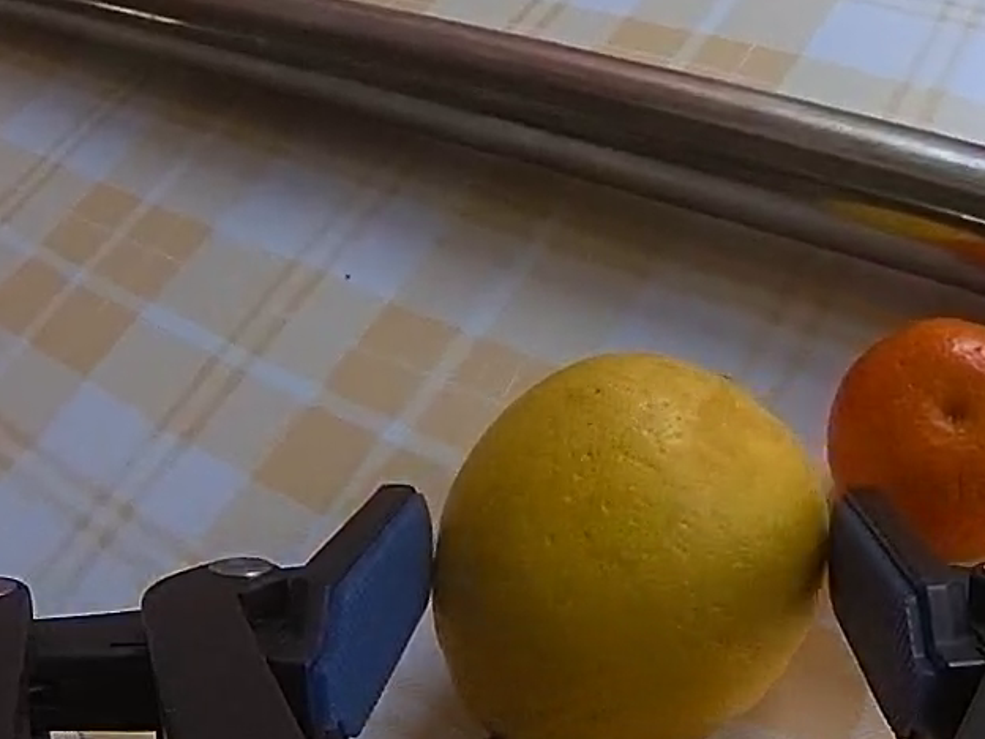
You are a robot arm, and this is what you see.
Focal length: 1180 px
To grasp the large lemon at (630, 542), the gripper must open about 2.0 inches.
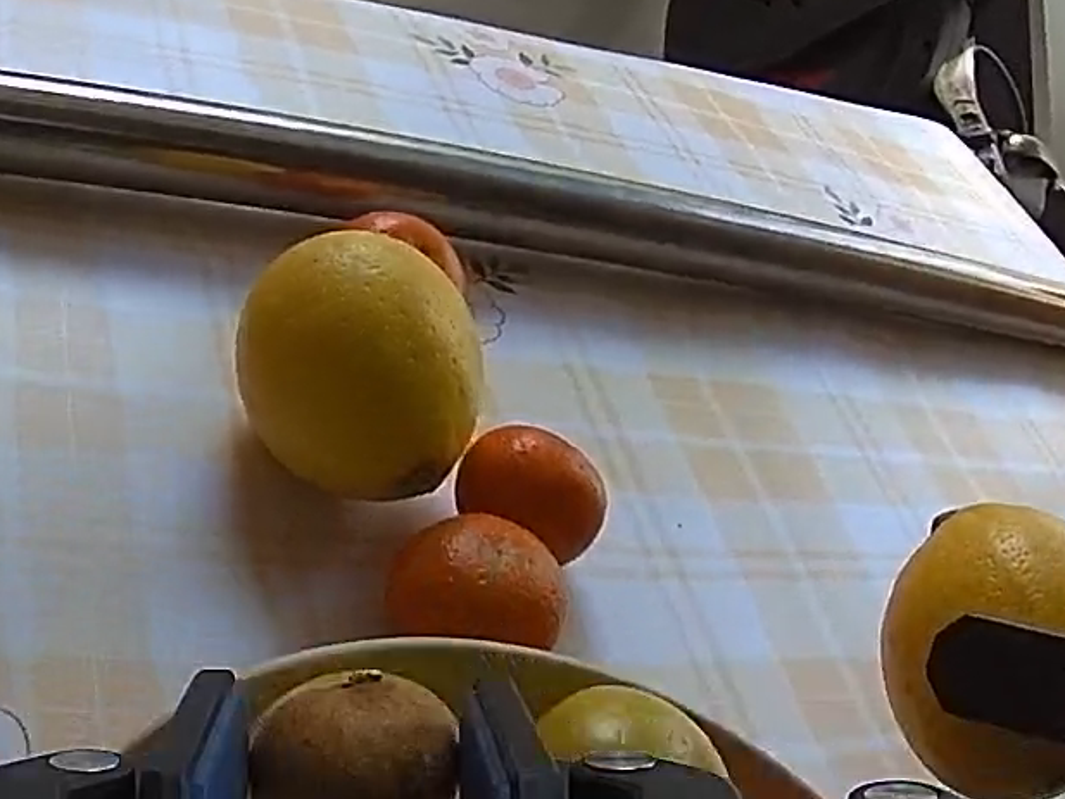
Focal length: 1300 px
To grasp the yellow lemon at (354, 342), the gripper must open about 2.1 inches.
